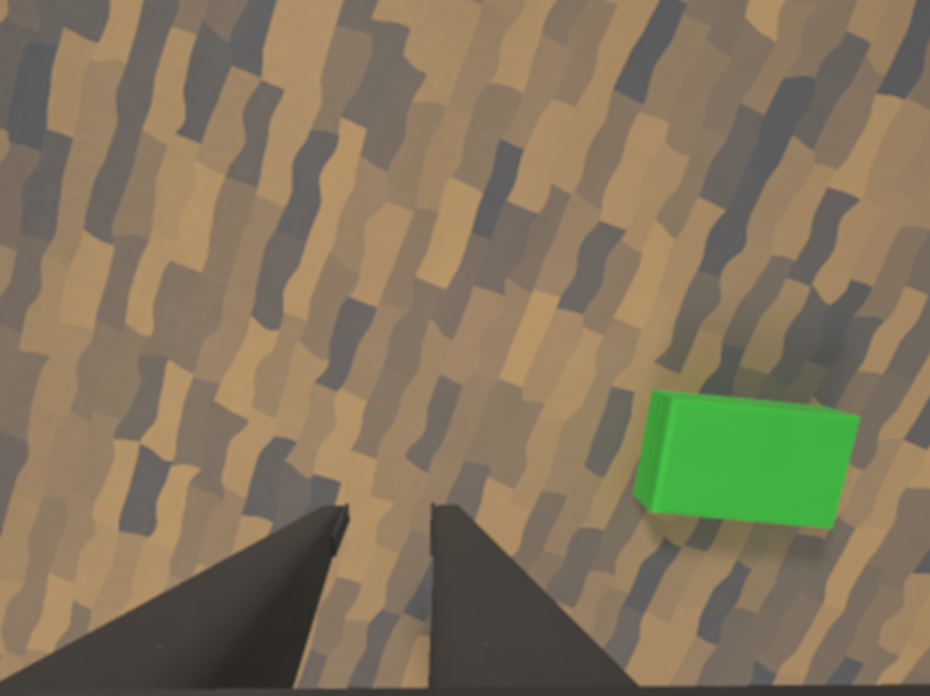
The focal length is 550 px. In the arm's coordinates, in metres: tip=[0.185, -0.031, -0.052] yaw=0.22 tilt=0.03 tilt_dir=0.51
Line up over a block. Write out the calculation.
Block: pixel (743, 459)
Going straight down, the gripper lands at: (398, 462)
Gap right in the image ~ 0.094 m
Gap up in the image ~ 0.004 m
Image right, in the arm's axes = (cos(yaw), sin(yaw)) = (cos(0.22), sin(0.22)) = (0.976, 0.218)
Image up, in the arm's axes = (-sin(yaw), cos(yaw)) = (-0.218, 0.976)
Move = gap right * image right + gap up * image up = 0.094 * (0.976, 0.218) + 0.004 * (-0.218, 0.976) = (0.091, 0.024) m
Goal = tip + move = (0.185, -0.031) + (0.091, 0.024) = (0.276, -0.007) m
Distance to move = sqrt(0.091**2 + 0.024**2) = 0.094 m
Lined up before moving (within 0.02 m)? 0.094 >= 0.02, so no
